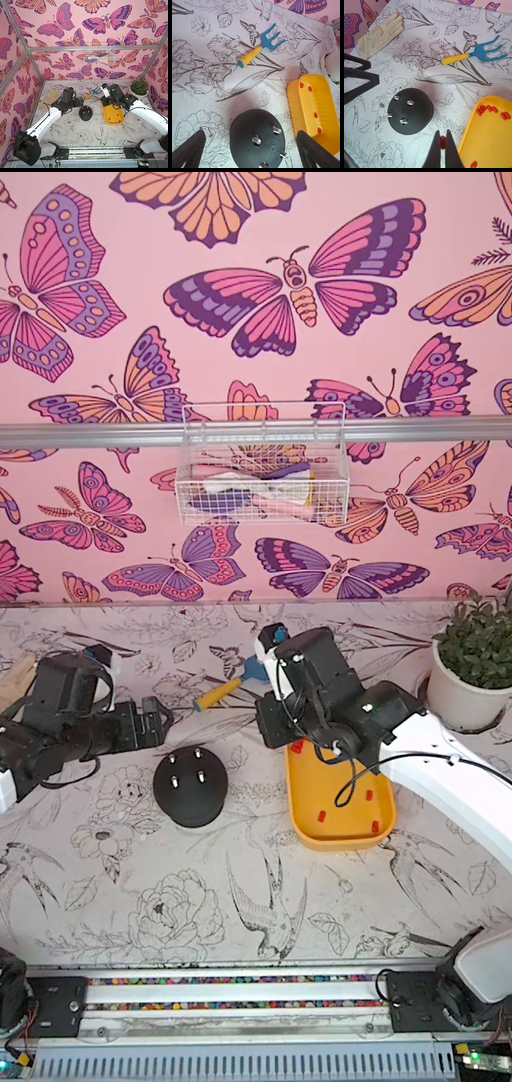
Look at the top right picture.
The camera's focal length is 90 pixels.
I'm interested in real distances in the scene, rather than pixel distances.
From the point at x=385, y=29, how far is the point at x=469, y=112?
about 20 inches

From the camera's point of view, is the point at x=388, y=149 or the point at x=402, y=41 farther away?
the point at x=402, y=41

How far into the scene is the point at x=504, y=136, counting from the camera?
about 9 inches

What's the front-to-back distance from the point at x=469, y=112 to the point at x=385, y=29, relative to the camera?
about 8 inches

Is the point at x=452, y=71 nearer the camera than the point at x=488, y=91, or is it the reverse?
the point at x=488, y=91

